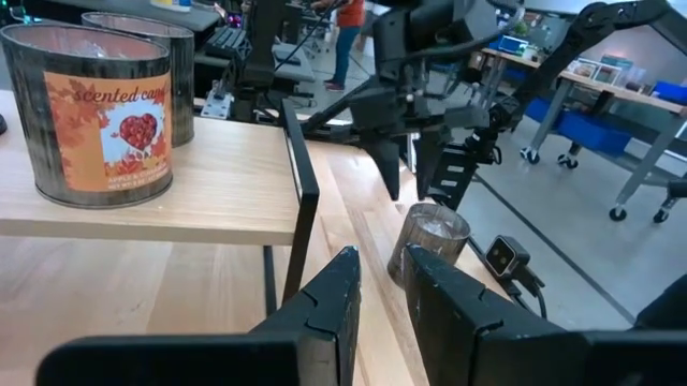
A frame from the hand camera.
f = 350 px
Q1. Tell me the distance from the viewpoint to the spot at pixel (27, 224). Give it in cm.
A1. 19

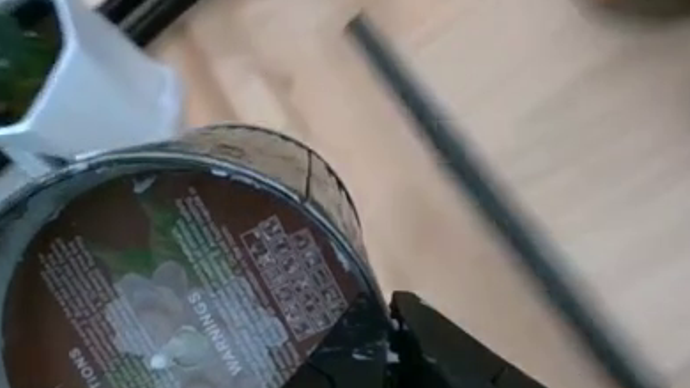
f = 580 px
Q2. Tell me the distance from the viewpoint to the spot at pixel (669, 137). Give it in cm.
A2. 24

